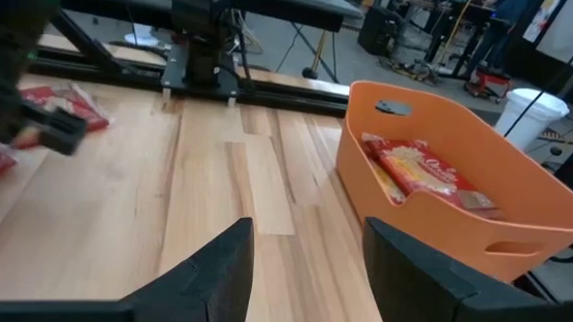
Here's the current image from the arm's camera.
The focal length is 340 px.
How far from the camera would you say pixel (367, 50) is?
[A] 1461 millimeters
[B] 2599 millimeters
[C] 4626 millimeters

C

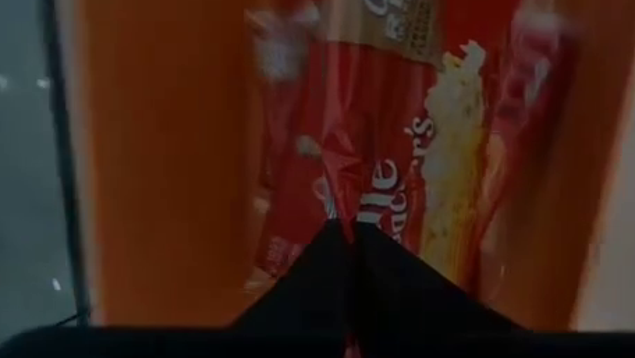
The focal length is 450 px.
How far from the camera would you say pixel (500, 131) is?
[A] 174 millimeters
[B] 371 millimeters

A

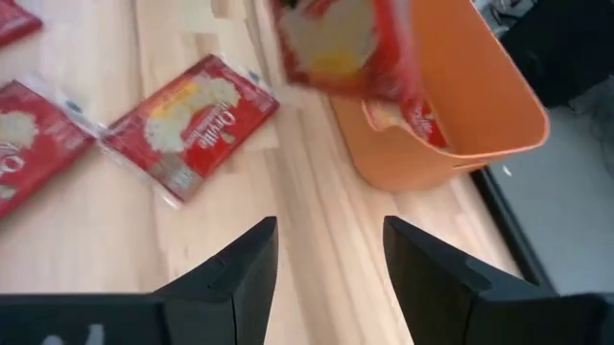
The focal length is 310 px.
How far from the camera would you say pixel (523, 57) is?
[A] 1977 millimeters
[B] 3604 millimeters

A

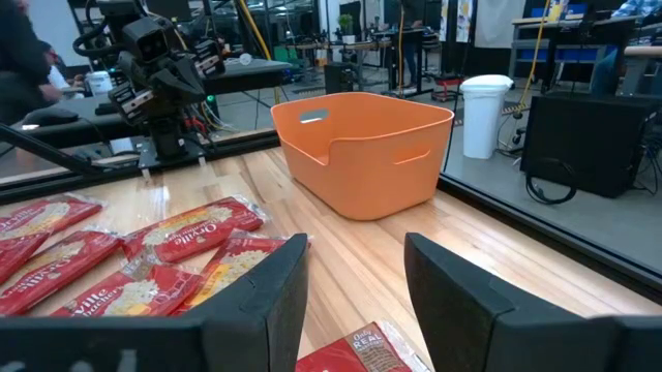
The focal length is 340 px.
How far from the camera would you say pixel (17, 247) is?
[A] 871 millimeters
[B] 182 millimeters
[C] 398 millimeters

C

